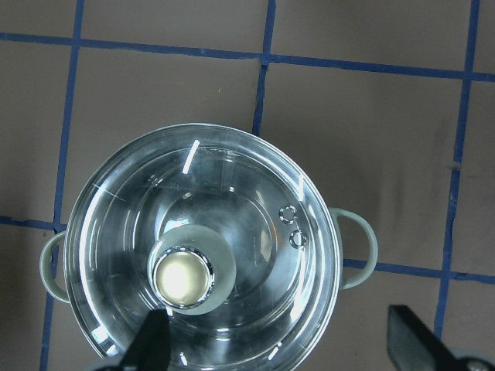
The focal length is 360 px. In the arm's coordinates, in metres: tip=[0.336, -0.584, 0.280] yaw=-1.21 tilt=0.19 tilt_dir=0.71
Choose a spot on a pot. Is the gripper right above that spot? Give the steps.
Pot: pixel (206, 181)
Where the gripper would land: (275, 250)
Offset right in the picture ~ -0.075 m
Offset up in the picture ~ 0.080 m
Picture right, in the arm's axes = (cos(yaw), sin(yaw)) = (cos(-1.21), sin(-1.21)) = (0.353, -0.936)
Picture up, in the arm's axes = (-sin(yaw), cos(yaw)) = (0.936, 0.353)
Move = offset right * picture right + offset up * picture up = -0.075 * (0.353, -0.936) + 0.080 * (0.936, 0.353) = (0.048, 0.098) m
New position = tip + move = (0.336, -0.584) + (0.048, 0.098) = (0.384, -0.486) m
Length of the move = sqrt(0.048**2 + 0.098**2) = 0.109 m
Lined up (within 0.02 m)? 0.109 >= 0.02, so no
